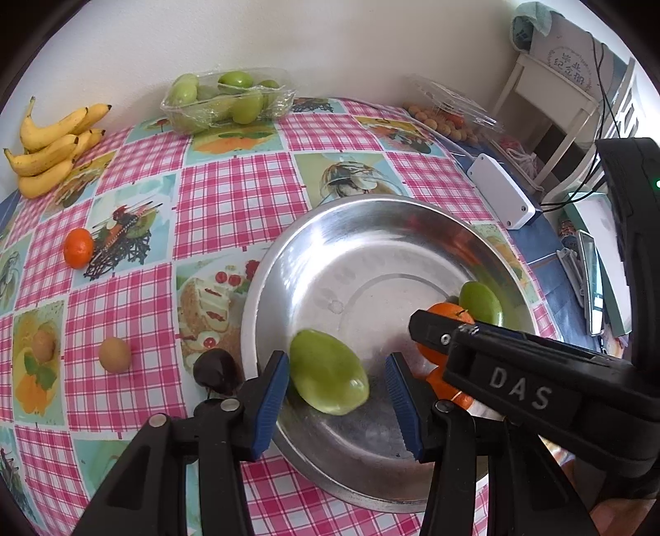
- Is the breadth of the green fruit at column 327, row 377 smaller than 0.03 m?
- no
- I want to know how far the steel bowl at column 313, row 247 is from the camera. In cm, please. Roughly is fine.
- approximately 18 cm
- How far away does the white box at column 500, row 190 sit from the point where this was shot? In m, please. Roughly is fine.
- approximately 0.28 m
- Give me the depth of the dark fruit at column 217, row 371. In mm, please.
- approximately 130 mm
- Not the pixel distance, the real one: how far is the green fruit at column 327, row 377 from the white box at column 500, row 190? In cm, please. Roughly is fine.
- approximately 34 cm
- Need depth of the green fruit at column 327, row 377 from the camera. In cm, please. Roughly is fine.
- approximately 12 cm
